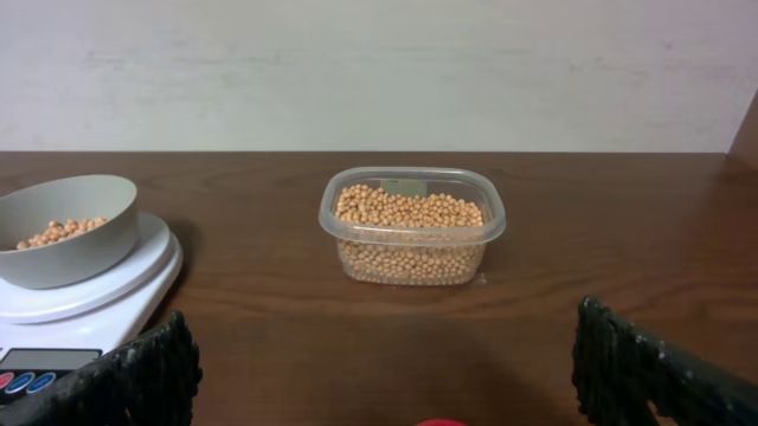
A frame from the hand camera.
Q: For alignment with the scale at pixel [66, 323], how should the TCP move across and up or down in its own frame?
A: left 23.6 cm, then down 12.7 cm
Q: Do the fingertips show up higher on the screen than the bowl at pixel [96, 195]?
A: no
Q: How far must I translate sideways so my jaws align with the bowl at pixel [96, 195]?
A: left 26.6 cm
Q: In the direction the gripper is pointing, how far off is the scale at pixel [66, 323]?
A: 15.4 cm
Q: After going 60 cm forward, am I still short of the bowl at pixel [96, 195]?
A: no
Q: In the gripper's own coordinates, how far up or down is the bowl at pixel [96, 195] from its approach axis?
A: down 6.5 cm
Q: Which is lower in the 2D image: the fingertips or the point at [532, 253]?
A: the fingertips
